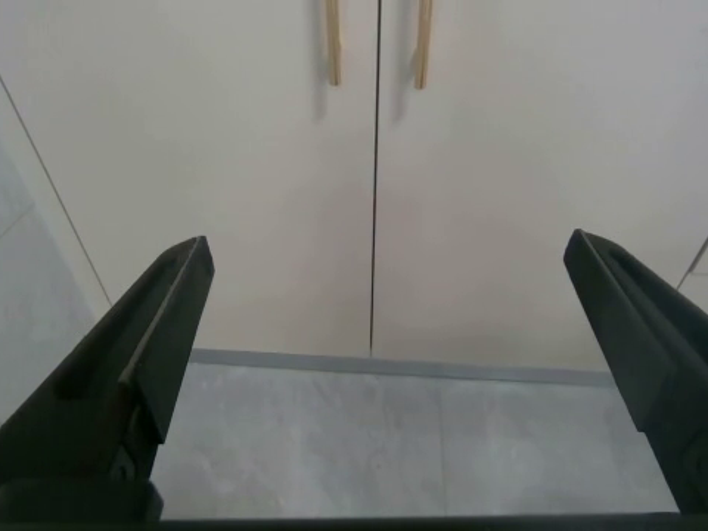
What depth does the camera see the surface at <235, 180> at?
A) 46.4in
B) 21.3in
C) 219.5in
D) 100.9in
B

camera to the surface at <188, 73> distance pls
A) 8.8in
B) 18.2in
B

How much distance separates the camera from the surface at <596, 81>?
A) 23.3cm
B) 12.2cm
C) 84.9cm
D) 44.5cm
D

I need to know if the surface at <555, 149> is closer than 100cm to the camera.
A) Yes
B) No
A

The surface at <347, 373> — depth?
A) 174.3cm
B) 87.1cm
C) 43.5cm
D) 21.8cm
B

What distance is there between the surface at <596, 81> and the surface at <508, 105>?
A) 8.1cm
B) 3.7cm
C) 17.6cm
A

